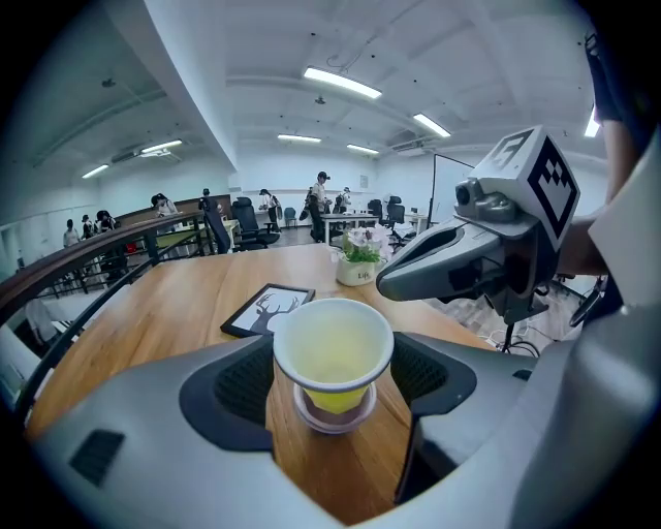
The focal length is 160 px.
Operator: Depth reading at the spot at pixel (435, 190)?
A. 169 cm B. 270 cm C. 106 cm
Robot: A
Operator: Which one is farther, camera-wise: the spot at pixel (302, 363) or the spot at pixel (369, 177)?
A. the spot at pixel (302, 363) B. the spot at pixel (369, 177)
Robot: B
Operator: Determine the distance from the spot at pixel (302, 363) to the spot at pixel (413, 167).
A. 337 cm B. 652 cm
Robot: B
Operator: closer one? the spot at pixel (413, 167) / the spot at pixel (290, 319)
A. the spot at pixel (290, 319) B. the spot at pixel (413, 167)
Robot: A
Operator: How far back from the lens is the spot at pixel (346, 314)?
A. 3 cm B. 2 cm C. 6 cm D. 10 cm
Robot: D
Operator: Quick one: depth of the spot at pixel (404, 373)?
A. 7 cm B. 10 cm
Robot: A
